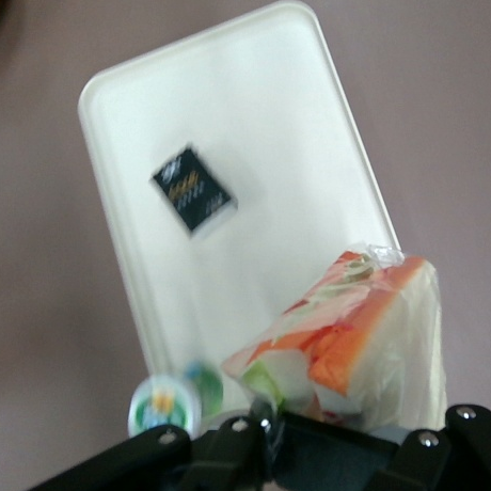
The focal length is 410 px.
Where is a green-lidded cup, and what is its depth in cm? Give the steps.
Position in the image: (168, 405)
Edge pixels: (130, 405), (202, 405)
Size in the image = 202 - 130 = 72 px
Actual size ≈ 5.9 cm
Depth = focal length × actual size / size in the image = 410 × 5.9 / 72 = 33.6 cm
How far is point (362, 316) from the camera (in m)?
0.142
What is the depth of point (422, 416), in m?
0.142
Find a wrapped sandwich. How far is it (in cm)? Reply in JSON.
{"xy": [350, 333], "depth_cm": 13.2}
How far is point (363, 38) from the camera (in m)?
0.419
